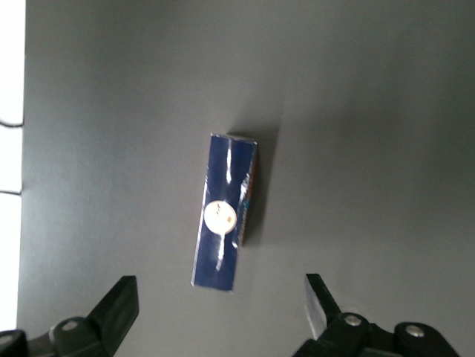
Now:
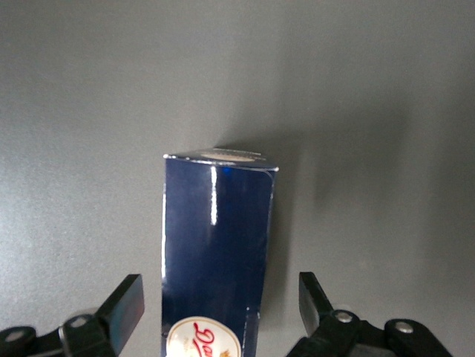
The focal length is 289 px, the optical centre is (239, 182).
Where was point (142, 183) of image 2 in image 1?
[182, 152]
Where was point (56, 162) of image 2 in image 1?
[132, 136]
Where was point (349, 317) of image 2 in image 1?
on the gripper
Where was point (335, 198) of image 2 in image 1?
[296, 168]
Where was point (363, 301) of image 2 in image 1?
[308, 231]
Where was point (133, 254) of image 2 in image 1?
[174, 195]
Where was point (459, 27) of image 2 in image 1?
[370, 76]
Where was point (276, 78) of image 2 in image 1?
[266, 96]
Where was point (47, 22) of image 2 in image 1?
[135, 53]
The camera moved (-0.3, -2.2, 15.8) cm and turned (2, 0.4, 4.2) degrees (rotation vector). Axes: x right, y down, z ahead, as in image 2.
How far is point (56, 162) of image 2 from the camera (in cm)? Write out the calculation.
Same point in image 1: (132, 136)
Lens distortion: small
Without the rotation = (132, 136) rotated by (-2, -0.4, -4.2) degrees = (127, 154)
Parallax in x = 127 - 56 = 71 px
Pixels from centre = 127 - 239 = -112 px
Depth = (focal length · move right - pixels from centre · move ahead) / parallax = (289 · (-0.3) - (-112) · 15.8) / 71 = (-86.7 - (-1769.6)) / 71 = 1682.9 / 71 = 23.7 cm
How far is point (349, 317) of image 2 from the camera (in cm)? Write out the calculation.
Same point in image 1: it moves with the camera, so can't triangulate
Depth by eye ≈ 10.3 cm
